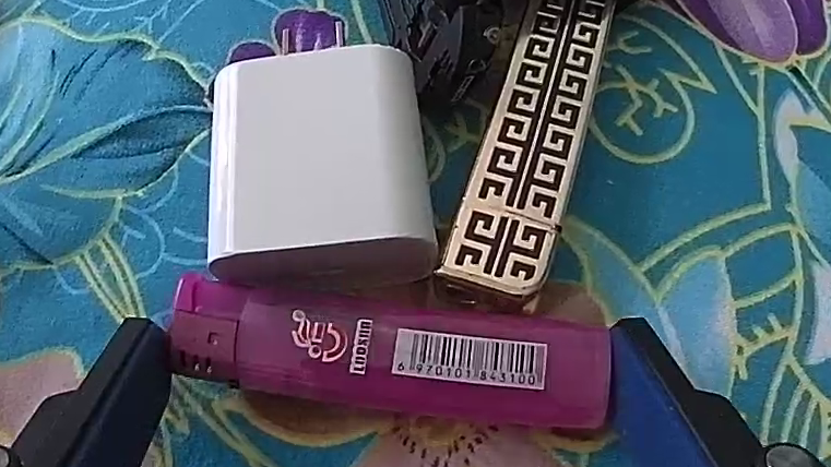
**Question:** If a banner gradually covered the image from the top down, which of the white charger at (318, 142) or the magenta lighter would be hidden first?
**Answer:** the white charger

**Question:** If this photo were mirrored left-to-right, would the white charger appear on the left or right of the magenta lighter?
**Answer:** right

**Question:** A horizontal scan of the image sees the white charger before the magenta lighter. At which edge, left or right, does the scan finish?
**Answer:** right

**Question:** In top-left-origin pixel coordinates, would checking whether the y of the white charger is below the y of the magenta lighter numerically return true?
**Answer:** yes

